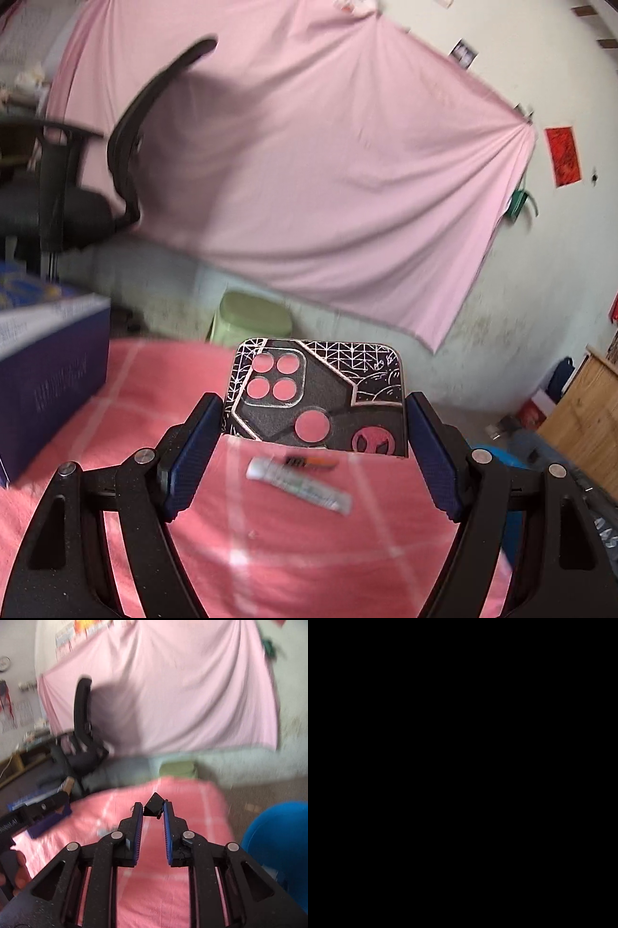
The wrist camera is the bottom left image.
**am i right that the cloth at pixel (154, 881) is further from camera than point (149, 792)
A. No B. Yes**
A

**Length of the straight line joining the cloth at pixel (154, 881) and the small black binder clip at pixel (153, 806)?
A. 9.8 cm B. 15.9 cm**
A

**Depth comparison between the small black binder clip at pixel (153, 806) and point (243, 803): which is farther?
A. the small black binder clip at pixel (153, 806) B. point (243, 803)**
B

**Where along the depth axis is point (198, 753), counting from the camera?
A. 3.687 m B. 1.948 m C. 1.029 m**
C

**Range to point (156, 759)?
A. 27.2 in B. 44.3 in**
B

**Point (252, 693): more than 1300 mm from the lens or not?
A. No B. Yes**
A

